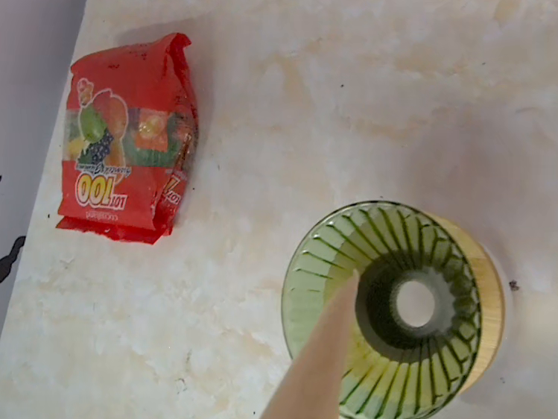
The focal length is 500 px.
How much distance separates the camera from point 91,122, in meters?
0.501 meters

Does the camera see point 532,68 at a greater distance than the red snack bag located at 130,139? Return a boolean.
false

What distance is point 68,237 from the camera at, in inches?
22.9 inches

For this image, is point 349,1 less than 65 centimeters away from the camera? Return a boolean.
true

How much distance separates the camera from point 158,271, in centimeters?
50.2 centimeters

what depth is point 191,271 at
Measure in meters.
0.481 meters

